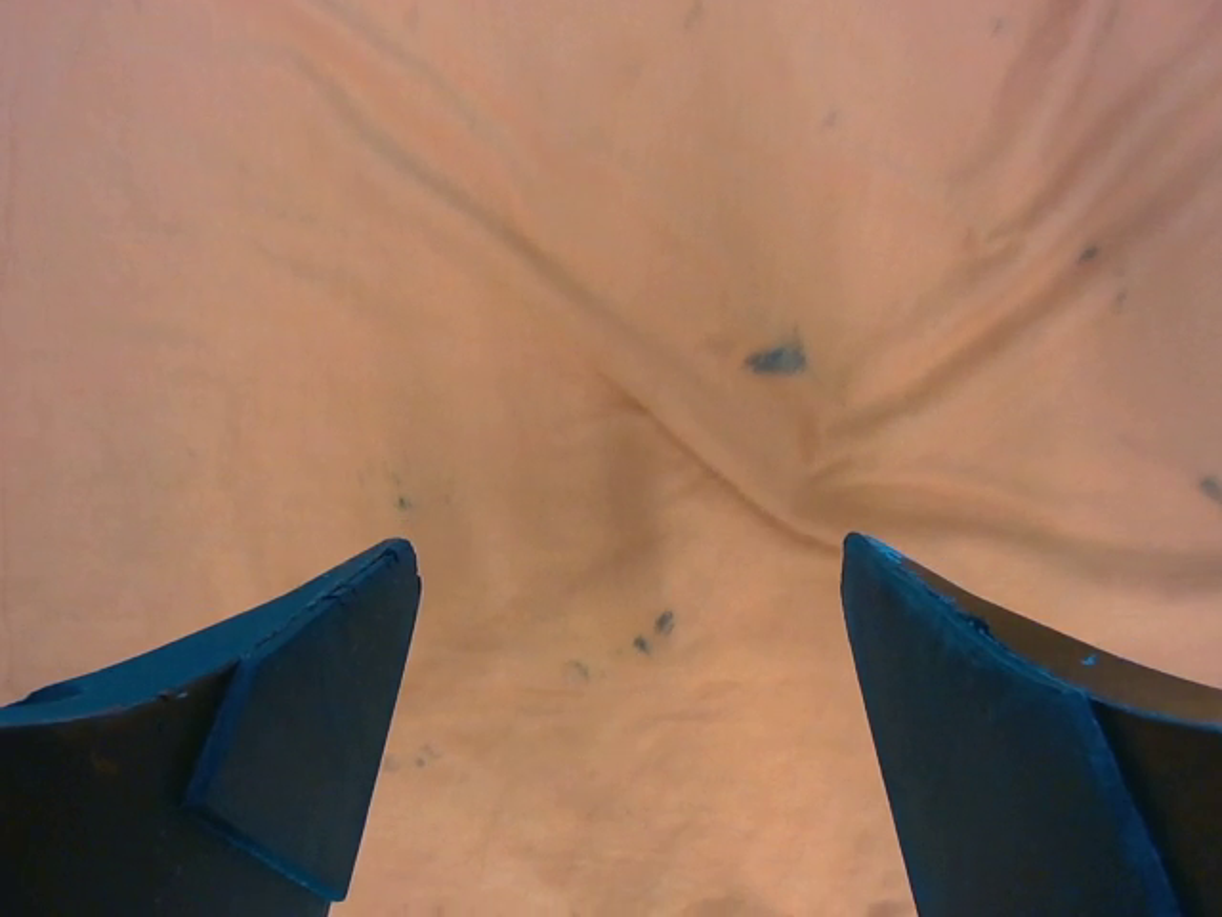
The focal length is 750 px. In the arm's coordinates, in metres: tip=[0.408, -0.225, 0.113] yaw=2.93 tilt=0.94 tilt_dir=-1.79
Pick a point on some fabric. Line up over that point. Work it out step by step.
Fabric: pixel (617, 304)
Spot straight below the gripper: (625, 541)
Offset right in the picture ≈ -0.003 m
Offset up in the picture ≈ 0.075 m
Picture right, in the arm's axes = (cos(yaw), sin(yaw)) = (cos(2.93), sin(2.93)) = (-0.978, 0.210)
Picture up, in the arm's axes = (-sin(yaw), cos(yaw)) = (-0.210, -0.978)
Move = offset right * picture right + offset up * picture up = -0.003 * (-0.978, 0.210) + 0.075 * (-0.210, -0.978) = (-0.013, -0.074) m
Target = tip + move = (0.408, -0.225) + (-0.013, -0.074) = (0.395, -0.299) m
Distance to move = sqrt((-0.013)^2 + (-0.074)^2) = 0.075 m
Lined up to begin with (within 0.02 m)? 0.075 >= 0.02, so no
